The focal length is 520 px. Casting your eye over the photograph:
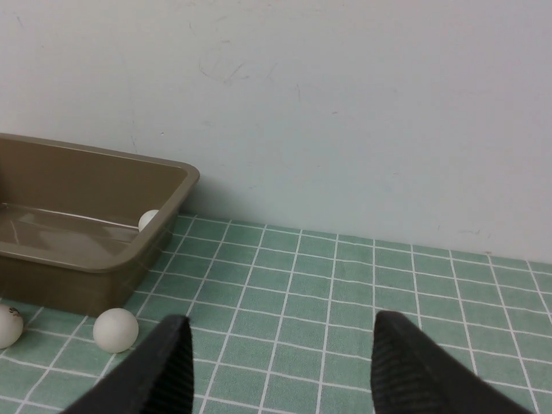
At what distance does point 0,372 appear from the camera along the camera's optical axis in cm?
45.4

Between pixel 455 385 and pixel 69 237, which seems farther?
pixel 69 237

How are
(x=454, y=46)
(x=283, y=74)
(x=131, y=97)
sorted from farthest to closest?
(x=131, y=97), (x=283, y=74), (x=454, y=46)

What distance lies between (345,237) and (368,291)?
0.112m

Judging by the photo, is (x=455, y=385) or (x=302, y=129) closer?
(x=455, y=385)

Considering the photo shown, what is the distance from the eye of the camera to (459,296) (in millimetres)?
596

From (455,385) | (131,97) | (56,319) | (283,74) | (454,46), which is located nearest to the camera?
(455,385)

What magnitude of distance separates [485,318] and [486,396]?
530 mm

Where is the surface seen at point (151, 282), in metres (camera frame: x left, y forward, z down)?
(0.139, 0.578, 0.084)

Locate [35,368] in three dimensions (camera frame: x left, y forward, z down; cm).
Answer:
(21.4, 46.1, 14.4)

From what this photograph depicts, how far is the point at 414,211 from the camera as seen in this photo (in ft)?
2.172

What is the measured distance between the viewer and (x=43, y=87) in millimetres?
656

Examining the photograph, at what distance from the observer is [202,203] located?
70.5 centimetres

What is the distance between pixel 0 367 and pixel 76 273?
0.340 feet

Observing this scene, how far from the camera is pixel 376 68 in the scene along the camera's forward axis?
22.81 inches

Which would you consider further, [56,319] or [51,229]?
[51,229]

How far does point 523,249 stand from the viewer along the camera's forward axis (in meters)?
0.666

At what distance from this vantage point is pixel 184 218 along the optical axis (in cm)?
70.3

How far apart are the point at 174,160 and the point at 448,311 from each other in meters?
0.381

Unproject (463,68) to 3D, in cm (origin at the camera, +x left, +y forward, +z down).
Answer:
(-20.0, 56.6, -14.8)

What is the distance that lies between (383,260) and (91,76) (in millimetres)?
423

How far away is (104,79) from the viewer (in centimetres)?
63.7

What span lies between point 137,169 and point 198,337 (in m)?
0.238
